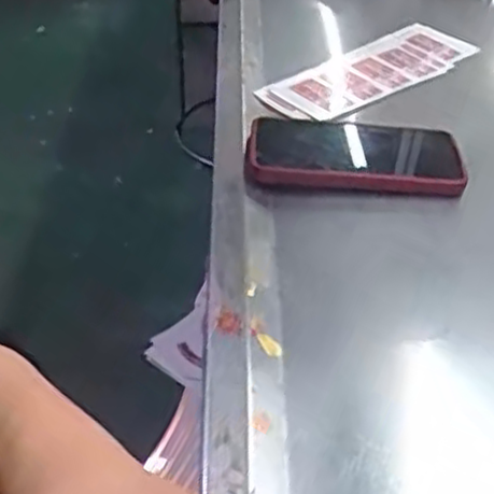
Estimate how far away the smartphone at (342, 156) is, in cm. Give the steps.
Edges: (245, 152), (464, 166)
True span across the view ~ 17.4 cm
Span in the image = sqrt((464 - 245)**2 + (166 - 152)**2) = 219 px
Focal length ~ 790 px
Depth = focal length * true span / span in the image = 790 * 17.4 / 219 = 62.8 cm
